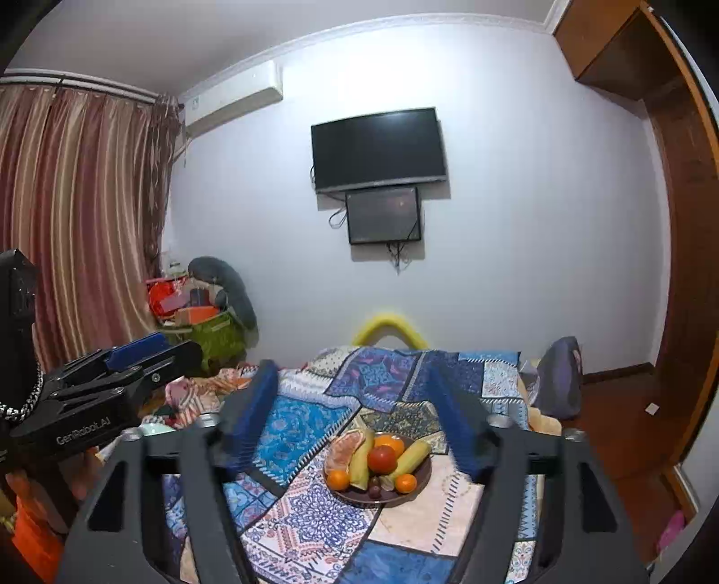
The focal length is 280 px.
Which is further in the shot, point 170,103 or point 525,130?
point 170,103

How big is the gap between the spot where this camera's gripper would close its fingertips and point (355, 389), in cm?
60.3

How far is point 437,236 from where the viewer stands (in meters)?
1.425

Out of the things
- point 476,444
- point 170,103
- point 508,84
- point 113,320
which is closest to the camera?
point 476,444

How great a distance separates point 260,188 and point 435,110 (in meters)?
1.164

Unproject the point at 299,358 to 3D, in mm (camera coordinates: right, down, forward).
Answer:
(-347, 405, 1804)

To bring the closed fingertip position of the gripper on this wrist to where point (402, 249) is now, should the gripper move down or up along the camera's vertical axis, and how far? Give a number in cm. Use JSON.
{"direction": "up", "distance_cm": 29.9}

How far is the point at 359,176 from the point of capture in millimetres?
1391

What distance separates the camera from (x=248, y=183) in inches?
65.03

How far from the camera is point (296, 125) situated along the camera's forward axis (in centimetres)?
148.4

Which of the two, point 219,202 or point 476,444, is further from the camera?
point 219,202

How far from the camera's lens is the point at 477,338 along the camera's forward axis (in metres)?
1.471

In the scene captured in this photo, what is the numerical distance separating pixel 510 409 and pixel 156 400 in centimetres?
128.1

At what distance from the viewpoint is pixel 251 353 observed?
190.9cm

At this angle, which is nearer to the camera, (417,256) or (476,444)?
(476,444)

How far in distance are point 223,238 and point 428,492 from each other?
74.58 inches

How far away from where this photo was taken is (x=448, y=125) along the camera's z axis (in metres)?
1.261

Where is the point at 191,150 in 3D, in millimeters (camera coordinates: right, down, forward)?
(-1281, -1180, 1727)

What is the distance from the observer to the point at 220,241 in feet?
5.865

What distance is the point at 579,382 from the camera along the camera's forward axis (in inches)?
43.05

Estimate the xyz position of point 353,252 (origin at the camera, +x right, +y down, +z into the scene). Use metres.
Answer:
(0.013, -0.257, 1.567)

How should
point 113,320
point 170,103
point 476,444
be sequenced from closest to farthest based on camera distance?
point 476,444, point 113,320, point 170,103

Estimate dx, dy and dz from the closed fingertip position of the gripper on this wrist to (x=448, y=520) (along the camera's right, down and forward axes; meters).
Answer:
(0.145, 0.299, 0.169)

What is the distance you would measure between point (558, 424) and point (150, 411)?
1415 mm

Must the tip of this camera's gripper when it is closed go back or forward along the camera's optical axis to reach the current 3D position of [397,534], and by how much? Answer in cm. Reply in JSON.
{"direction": "forward", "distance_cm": 15.9}

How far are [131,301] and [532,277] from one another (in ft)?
7.996

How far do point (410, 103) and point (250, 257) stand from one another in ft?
4.553
